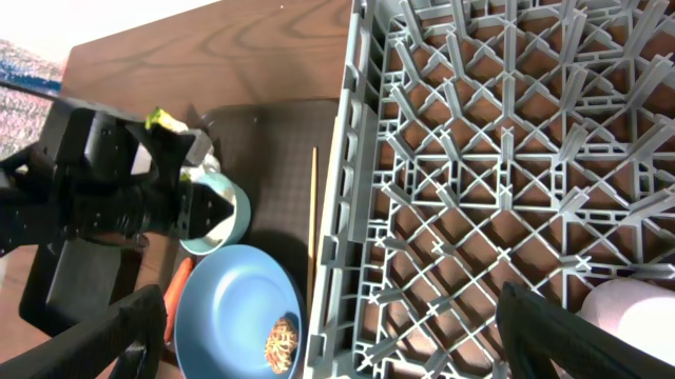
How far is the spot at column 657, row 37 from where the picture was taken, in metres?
0.328 metres
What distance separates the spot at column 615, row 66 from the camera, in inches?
13.2 inches
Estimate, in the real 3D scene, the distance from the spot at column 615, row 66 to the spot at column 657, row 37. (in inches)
1.7 inches
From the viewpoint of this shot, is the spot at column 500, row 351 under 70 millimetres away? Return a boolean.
False
